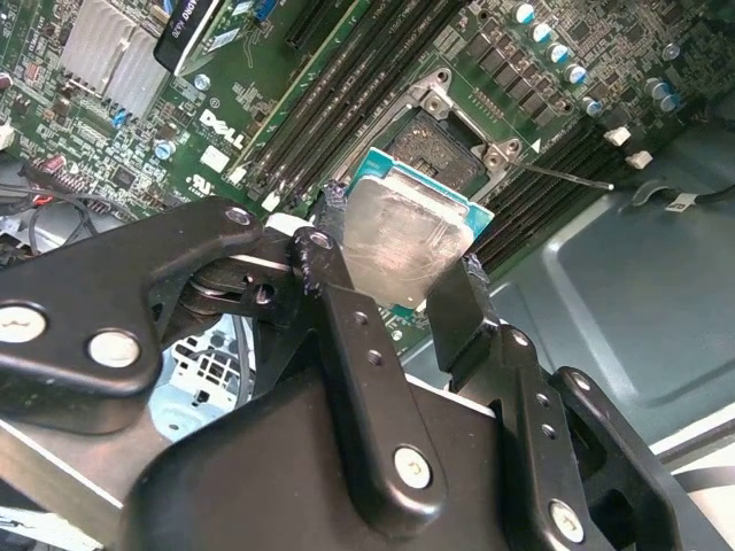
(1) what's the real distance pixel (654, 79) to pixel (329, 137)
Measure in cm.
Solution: 17.0
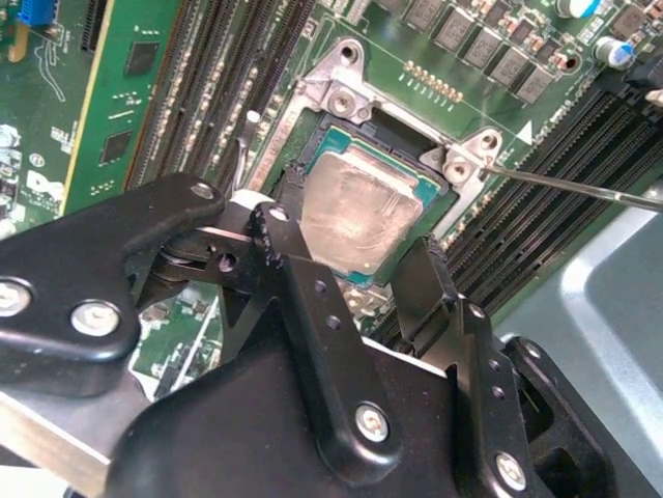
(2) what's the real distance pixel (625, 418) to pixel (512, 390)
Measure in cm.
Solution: 6.9
